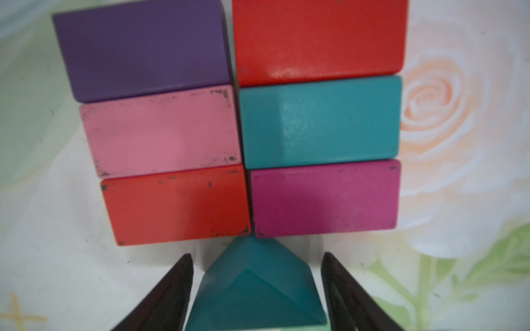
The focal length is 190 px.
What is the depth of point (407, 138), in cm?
8.7
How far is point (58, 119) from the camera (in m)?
0.090
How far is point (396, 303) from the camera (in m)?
0.104
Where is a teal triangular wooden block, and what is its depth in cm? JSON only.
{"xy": [258, 288], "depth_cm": 7.0}
